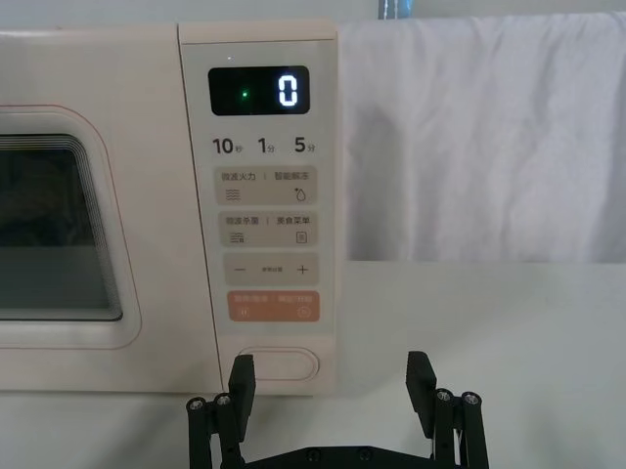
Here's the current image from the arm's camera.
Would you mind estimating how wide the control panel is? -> That'd be about 7.9 centimetres.
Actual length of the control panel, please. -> It comes to about 23.0 centimetres.
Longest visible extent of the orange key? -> I make the orange key about 5.8 centimetres.
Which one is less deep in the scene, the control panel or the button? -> The control panel is the nearer one.
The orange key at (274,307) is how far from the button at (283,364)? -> I'd say 4.6 centimetres.
